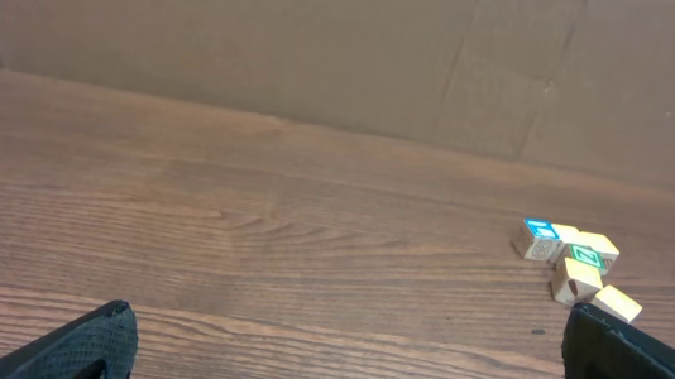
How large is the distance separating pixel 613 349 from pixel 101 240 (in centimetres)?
35.6

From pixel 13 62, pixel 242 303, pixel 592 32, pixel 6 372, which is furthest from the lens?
pixel 13 62

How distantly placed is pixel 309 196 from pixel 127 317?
362 millimetres

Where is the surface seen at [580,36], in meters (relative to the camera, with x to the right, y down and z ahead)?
(0.334, -0.211, 0.549)

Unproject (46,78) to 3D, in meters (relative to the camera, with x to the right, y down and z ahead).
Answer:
(-0.413, -0.157, 0.580)

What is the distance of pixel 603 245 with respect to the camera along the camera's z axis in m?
0.413

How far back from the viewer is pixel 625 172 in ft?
2.149

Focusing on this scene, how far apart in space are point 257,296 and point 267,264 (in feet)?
0.116

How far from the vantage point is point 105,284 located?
29.9cm

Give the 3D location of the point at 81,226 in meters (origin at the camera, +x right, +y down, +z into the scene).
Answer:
(-0.213, 0.031, 0.345)

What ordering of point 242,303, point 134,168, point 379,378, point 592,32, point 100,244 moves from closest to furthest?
point 379,378 → point 242,303 → point 100,244 → point 134,168 → point 592,32

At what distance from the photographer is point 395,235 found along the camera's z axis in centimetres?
41.5

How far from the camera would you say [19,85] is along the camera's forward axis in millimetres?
549

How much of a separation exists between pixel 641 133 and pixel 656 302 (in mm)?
335

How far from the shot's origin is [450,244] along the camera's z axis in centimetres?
41.9

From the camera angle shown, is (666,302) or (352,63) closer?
(666,302)

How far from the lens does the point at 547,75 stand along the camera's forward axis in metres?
0.577

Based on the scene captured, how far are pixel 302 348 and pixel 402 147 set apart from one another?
0.384m

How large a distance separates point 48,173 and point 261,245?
0.733 ft

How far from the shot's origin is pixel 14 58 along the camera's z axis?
599 millimetres

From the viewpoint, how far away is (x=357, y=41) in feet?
1.845

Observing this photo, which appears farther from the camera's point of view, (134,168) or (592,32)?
(592,32)

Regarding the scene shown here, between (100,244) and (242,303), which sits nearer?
(242,303)
